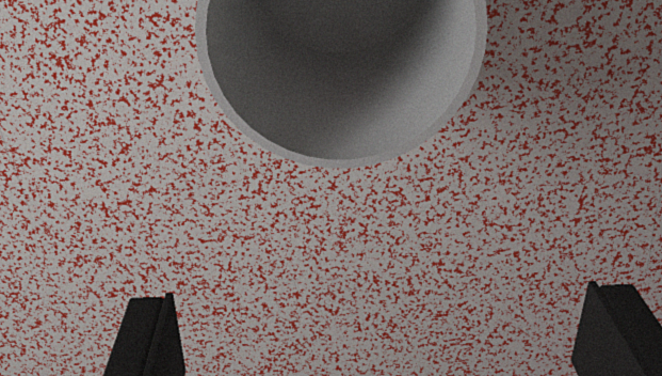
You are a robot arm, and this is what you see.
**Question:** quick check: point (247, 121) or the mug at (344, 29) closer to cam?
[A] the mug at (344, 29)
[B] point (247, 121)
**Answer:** B

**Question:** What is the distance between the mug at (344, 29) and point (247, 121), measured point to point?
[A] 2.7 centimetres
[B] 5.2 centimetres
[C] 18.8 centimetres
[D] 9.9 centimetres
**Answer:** D

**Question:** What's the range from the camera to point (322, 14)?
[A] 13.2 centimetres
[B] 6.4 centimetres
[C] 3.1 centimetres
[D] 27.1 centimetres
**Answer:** D

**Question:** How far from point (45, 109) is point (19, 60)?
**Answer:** 2.5 centimetres

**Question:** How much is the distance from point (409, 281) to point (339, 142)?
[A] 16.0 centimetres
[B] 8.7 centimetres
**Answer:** A

